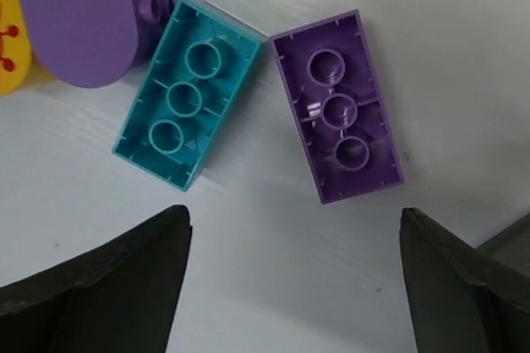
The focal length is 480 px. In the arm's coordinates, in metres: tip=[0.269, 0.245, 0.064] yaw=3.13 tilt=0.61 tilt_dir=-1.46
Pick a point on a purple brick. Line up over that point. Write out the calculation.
Purple brick: pixel (338, 106)
Where the gripper would land: (309, 169)
Error right in the image: about 0.012 m
Error up in the image: about 0.030 m
Image right, in the arm's axes = (cos(yaw), sin(yaw)) = (cos(3.13), sin(3.13)) = (-1.000, 0.012)
Image up, in the arm's axes = (-sin(yaw), cos(yaw)) = (-0.012, -1.000)
Move = error right * image right + error up * image up = 0.012 * (-1.000, 0.012) + 0.030 * (-0.012, -1.000) = (-0.012, -0.030) m
Target = tip + move = (0.269, 0.245) + (-0.012, -0.030) = (0.257, 0.215) m
Length of the move = sqrt((-0.012)^2 + (-0.030)^2) = 0.032 m
Lined up already (within 0.02 m)? 0.032 >= 0.02, so no
